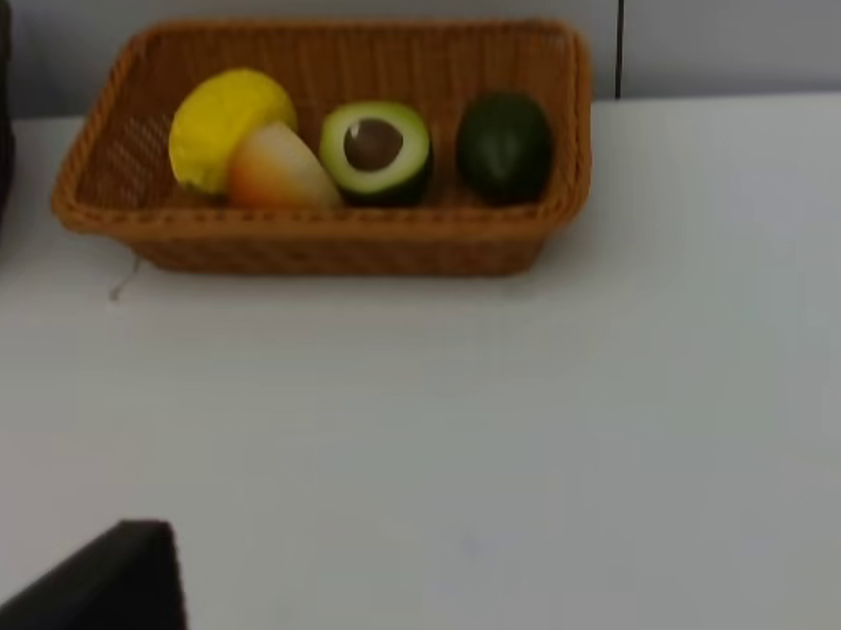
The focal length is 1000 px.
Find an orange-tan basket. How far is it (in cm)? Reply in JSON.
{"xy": [332, 242], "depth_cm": 57.5}
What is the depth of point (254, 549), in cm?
49.4
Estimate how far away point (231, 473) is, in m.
0.526
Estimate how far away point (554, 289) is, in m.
0.610
